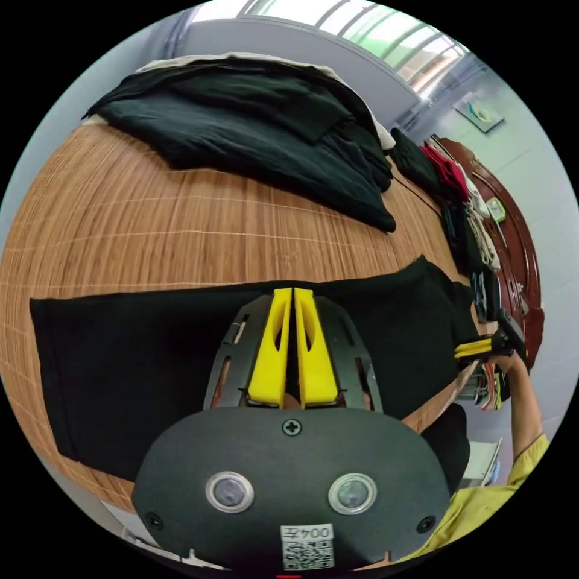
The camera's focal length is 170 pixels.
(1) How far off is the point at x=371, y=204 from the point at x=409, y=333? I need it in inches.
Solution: 10.8
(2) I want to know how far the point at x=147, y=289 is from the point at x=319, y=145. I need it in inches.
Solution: 18.1
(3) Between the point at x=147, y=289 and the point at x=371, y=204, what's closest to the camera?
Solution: point at x=147, y=289
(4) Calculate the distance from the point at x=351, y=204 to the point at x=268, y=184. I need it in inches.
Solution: 6.6
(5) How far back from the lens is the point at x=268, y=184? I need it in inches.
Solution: 10.4
